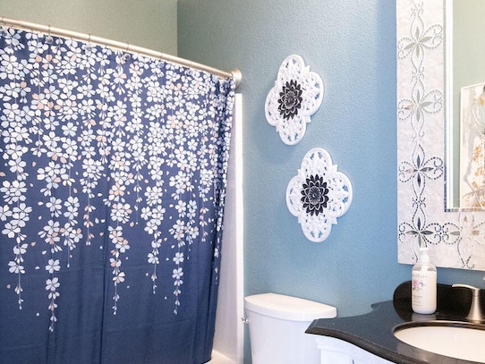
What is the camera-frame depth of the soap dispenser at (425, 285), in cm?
123.9
